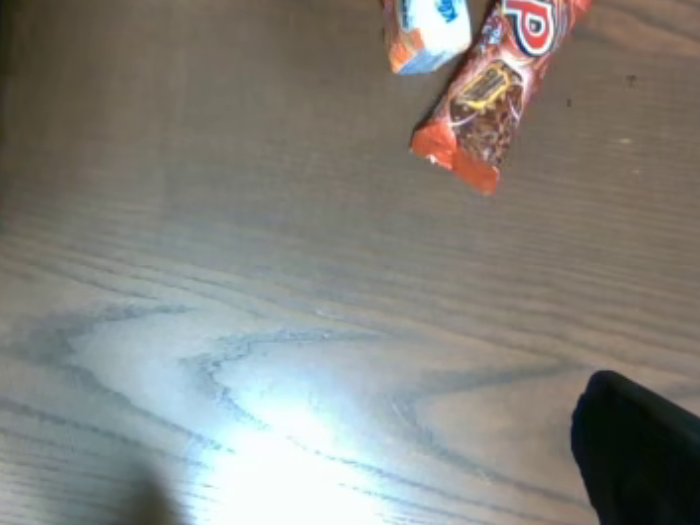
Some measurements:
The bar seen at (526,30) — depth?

The depth is 33.8 centimetres.

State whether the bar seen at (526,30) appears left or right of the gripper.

That's right.

